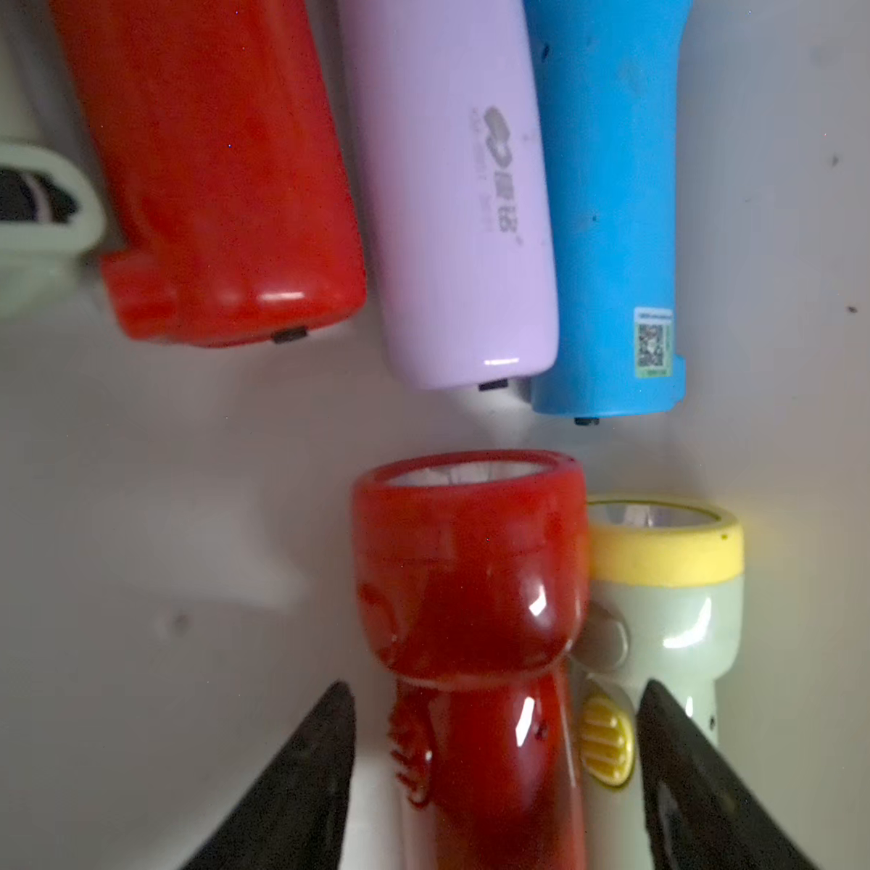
Q: lateral offset of the red flashlight at (x=199, y=80) from the end effector's fingertips. (in cm)
Answer:
4.1 centimetres to the left
How should the TCP move vertically in its camera image, up or down, to point straight at the red flashlight at (x=199, y=80)?
Answer:
up
how far in front of the tool tip is the red flashlight at (x=199, y=80), along the approach
(in cm)
Answer:
around 1.8 centimetres
